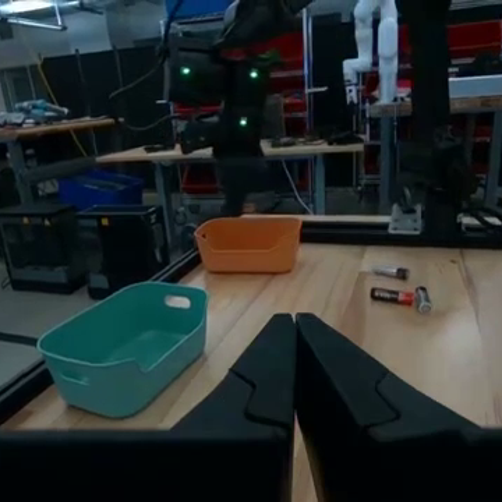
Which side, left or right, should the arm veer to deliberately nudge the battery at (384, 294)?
right
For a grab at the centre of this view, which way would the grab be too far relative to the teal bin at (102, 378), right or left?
right
